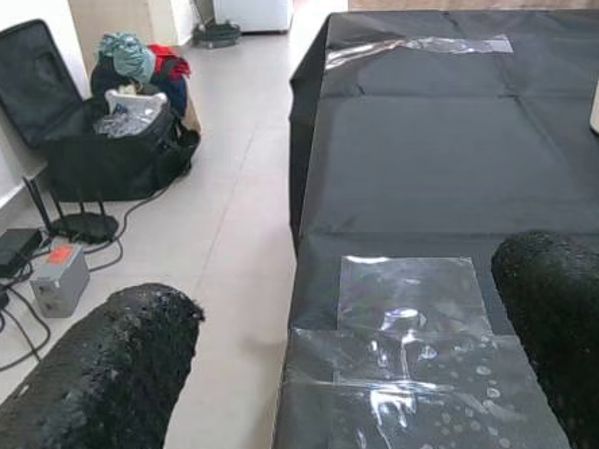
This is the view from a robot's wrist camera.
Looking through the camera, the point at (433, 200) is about 30.6 cm away.
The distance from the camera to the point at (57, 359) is 7.1 cm.
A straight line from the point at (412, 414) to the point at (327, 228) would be 12.7 cm long.
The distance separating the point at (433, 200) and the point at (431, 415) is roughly 15.3 cm.
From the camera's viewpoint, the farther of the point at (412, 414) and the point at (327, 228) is the point at (327, 228).
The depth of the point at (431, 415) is 17.7 cm.
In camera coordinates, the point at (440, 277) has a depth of 24.2 cm.
